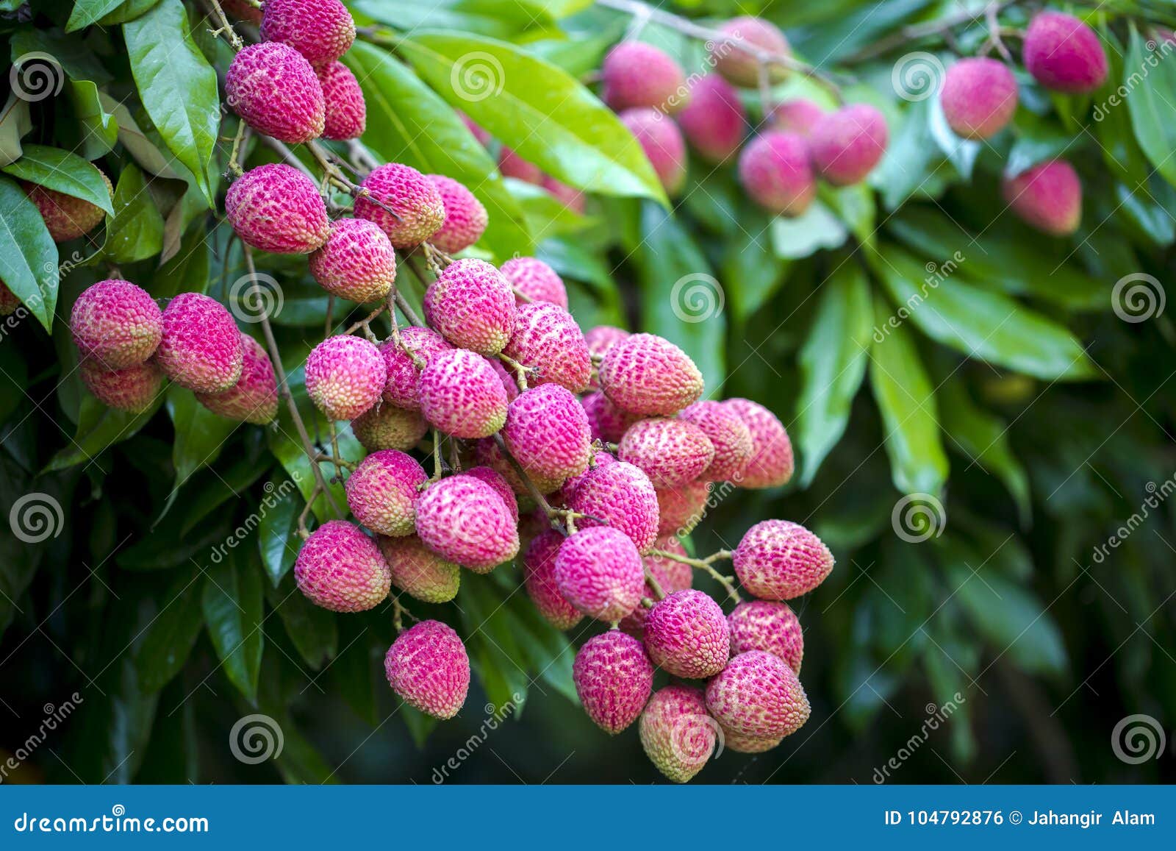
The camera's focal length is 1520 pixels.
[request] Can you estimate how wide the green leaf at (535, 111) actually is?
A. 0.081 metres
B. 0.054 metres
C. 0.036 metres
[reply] C.
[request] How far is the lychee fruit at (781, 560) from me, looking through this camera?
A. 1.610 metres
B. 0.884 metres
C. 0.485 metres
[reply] C.
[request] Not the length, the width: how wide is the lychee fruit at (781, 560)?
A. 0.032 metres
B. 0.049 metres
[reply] A.
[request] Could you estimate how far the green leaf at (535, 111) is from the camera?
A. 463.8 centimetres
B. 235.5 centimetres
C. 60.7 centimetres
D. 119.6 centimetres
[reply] C.
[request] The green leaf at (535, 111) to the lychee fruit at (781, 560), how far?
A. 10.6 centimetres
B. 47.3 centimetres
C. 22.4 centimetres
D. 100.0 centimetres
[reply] C.
